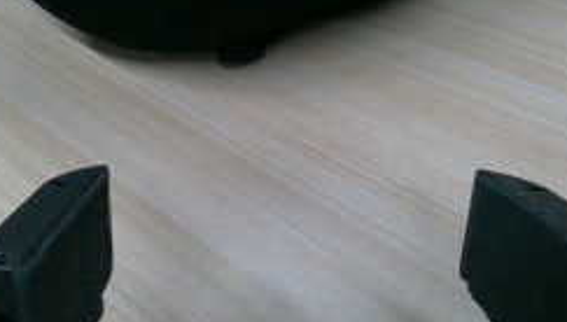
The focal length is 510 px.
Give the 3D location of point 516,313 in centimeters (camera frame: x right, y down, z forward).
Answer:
(3.7, 2.4, 8.4)

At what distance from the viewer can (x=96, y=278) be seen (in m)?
0.082

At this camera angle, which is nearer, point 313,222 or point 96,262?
point 96,262

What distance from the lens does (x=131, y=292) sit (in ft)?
0.409

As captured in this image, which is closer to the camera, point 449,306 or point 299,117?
point 449,306

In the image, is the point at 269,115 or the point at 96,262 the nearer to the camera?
the point at 96,262

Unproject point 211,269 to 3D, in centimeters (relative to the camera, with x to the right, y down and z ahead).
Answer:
(-1.9, 2.8, 12.8)

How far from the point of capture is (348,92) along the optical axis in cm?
16.4

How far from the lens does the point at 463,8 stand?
7.38 inches

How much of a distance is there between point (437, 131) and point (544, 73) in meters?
0.044

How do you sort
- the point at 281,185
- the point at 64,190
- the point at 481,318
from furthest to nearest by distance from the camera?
the point at 281,185, the point at 481,318, the point at 64,190

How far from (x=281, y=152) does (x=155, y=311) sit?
0.057 metres

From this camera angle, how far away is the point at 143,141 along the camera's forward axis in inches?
6.04

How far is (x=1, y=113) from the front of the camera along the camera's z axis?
16.2cm

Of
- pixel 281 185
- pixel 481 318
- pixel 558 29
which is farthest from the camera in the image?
pixel 558 29

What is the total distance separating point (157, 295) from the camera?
0.124 meters

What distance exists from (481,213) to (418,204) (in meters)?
0.047

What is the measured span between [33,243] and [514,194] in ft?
0.239

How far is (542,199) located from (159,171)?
0.100 m

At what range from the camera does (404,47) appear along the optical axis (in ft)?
0.577

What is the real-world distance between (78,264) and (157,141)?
82 mm

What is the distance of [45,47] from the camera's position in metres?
0.182

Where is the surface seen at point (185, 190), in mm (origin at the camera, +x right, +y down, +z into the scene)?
(-28, 8, 143)
